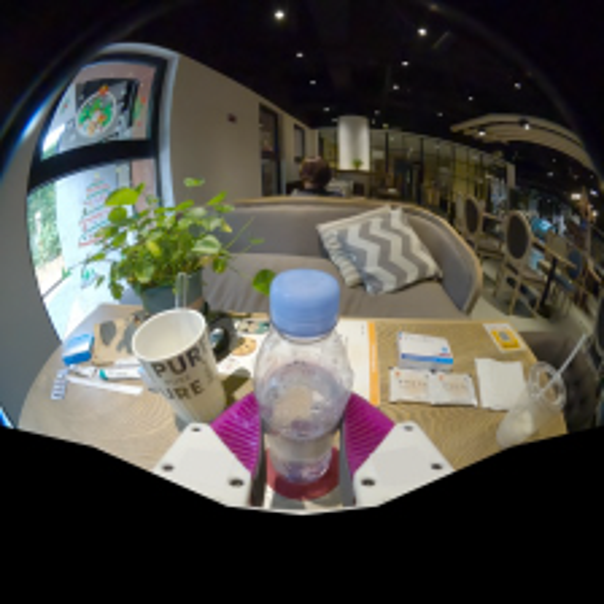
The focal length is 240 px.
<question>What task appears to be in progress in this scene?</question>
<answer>The gripper appears to be grasping or positioning itself around a clear plastic bottle on a table.</answer>
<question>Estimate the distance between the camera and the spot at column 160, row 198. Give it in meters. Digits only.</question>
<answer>1.431</answer>
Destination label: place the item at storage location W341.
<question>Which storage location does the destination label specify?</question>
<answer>The label specifies storage location W341.</answer>
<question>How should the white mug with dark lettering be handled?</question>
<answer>It should be held steadily and kept upright, as it may be breakable or contain liquid.</answer>
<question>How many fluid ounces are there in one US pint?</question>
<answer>16 US fluid ounces</answer>
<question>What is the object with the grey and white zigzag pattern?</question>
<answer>It is a cushion resting on the sofa.</answer>
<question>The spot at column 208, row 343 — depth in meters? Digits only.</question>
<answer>0.238</answer>
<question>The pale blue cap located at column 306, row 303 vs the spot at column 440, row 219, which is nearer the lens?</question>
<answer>pale blue cap located at column 306, row 303</answer>
